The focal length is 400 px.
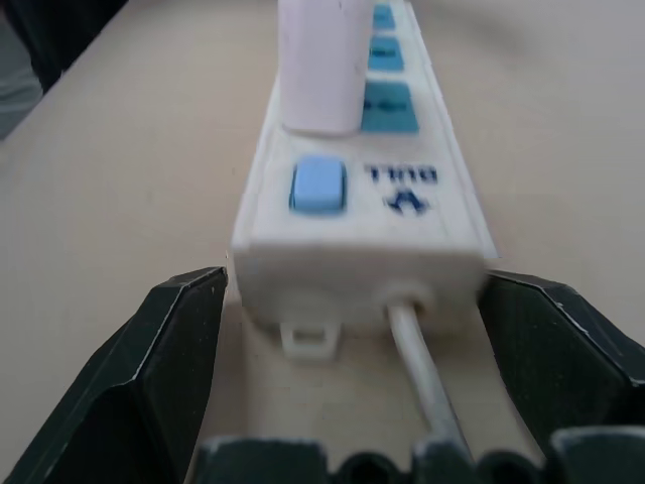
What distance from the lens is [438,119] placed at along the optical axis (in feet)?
0.383

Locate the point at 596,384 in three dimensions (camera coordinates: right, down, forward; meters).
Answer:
(0.044, 0.023, 0.062)

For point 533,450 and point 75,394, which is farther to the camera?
point 533,450

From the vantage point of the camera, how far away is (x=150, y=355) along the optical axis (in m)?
0.061

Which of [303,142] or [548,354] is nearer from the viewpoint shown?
[548,354]

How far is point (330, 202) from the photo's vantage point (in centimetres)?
9.0

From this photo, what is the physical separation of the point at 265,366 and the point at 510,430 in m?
0.059

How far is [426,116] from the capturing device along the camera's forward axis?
117mm

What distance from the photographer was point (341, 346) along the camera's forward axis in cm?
10.5

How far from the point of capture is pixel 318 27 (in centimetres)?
9.8

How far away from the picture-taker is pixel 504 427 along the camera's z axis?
0.296 feet

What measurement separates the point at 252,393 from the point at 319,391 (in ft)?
0.054

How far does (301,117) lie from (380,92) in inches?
1.52

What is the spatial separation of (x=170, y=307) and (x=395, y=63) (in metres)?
0.118

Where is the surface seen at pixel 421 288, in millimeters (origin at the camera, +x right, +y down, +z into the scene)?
(25, 11, 94)

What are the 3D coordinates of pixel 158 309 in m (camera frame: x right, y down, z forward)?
(-0.028, 0.012, 0.069)

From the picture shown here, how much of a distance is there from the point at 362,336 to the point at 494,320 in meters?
0.033

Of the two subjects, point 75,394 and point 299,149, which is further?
point 299,149

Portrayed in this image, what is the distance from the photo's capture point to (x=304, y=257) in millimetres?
90

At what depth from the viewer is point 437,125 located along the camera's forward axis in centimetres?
11.4

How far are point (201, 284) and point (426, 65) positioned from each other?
114 mm
